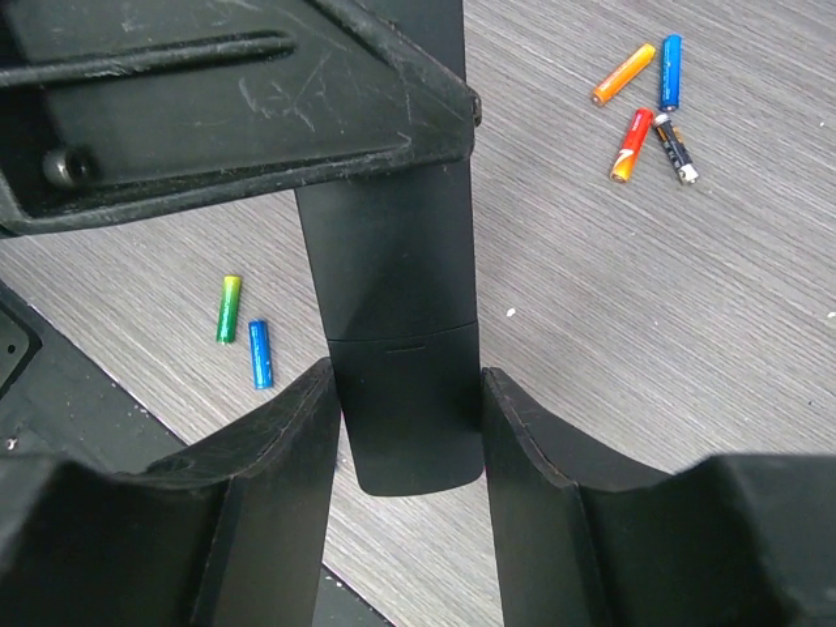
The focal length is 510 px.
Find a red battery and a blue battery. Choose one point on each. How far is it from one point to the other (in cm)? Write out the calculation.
Red battery: pixel (630, 145), depth ≈ 29.1 cm
Blue battery: pixel (259, 354), depth ≈ 31.6 cm
Difference across the image ≈ 25.1 cm
Depth difference = 31.6 - 29.1 = 2.5 cm
Total distance = sqrt(difference across the image^2 + depth difference^2) = sqrt(25.1^2 + 2.5^2) = 25.2 cm
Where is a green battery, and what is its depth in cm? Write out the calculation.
Location: (229, 310)
Opposite edges: (224, 344), (233, 274)
Apparent size = sqrt((233 - 224)^2 + (344 - 274)^2) = 71 px
Physical size ≈ 4.5 cm
Distance from the camera = focal length * physical size / apparent size = 510 * 4.5 / 71 = 32.3 cm
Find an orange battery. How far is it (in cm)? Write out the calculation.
Location: (623, 73)
Opposite edges: (595, 100), (654, 47)
Apparent size = sqrt((654 - 595)^2 + (100 - 47)^2) = 79 px
Physical size ≈ 4.5 cm
Distance from the camera = focal length * physical size / apparent size = 510 * 4.5 / 79 = 29.1 cm
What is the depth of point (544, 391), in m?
0.30
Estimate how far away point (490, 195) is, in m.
0.31
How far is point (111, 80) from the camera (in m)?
0.08
